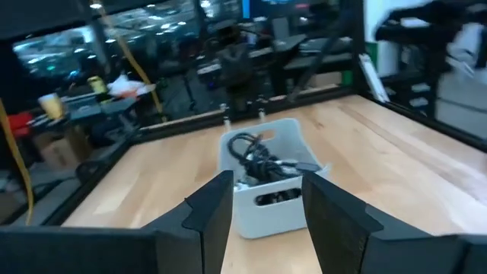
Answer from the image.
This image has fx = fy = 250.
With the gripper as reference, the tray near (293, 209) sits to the right.
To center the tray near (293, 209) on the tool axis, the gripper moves 0.048 m to the right and 0.130 m down.
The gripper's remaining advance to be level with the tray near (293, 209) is 0.159 m.
